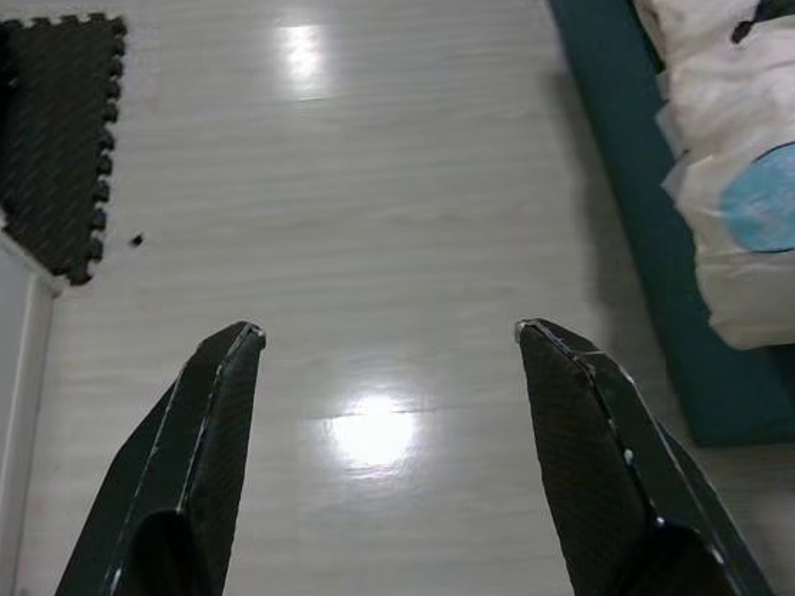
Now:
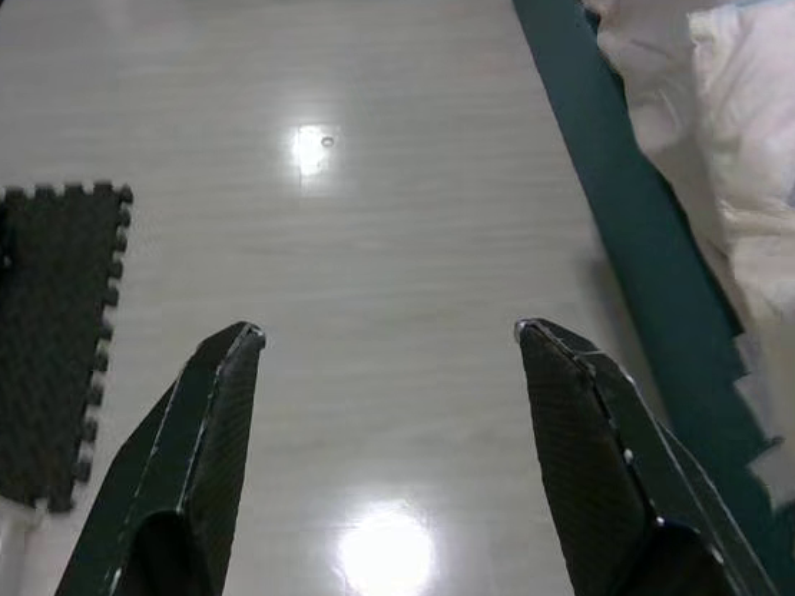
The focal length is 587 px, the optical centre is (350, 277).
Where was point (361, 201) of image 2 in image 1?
[341, 28]
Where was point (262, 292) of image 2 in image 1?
[250, 107]
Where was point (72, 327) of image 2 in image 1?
[77, 136]
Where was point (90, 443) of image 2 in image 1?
[101, 230]
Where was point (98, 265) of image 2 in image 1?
[96, 86]
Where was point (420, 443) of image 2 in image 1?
[392, 224]
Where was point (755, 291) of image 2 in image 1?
[667, 16]
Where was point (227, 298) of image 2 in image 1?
[217, 112]
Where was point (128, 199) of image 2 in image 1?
[121, 31]
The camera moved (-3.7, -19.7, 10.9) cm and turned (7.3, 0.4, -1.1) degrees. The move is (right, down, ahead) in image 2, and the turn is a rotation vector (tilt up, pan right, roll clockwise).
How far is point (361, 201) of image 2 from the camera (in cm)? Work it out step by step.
Same point in image 1: (341, 28)
Lens distortion: small
Corrected for the turn = (341, 28) rotated by (-7.3, -0.4, 1.1) degrees = (341, 112)
Disparity in y = 112 - 201 = -89 px
Pixels from centre = 112 - 277 = -165 px
Depth = (focal length * move down - pixels from centre * move ahead) / disparity = (587 * (-19.7) - (-165) * 10.9) / (-89) = (-11563.9 - (-1798.5)) / (-89) = -9765.4 / (-89) = 109.7 cm
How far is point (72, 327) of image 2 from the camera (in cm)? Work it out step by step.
Same point in image 1: (77, 136)
Lens distortion: small
Corrected for the turn = (77, 136) rotated by (-7.3, -0.4, 1.1) degrees = (80, 208)
Disparity in y = 208 - 327 = -119 px
Pixels from centre = 208 - 277 = -69 px
Depth = (focal length * move down - pixels from centre * move ahead) / disparity = (587 * (-19.7) - (-69) * 10.9) / (-119) = (-11563.9 - (-752.1)) / (-119) = -10811.8 / (-119) = 90.9 cm
